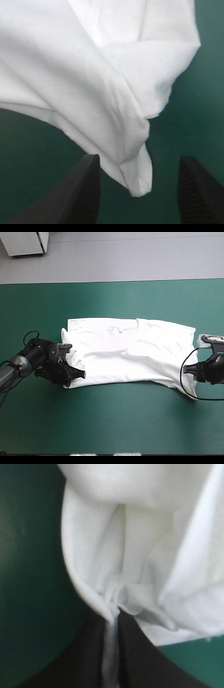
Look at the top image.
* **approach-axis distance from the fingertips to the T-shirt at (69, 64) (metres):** 0.060
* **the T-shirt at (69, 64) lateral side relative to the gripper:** left
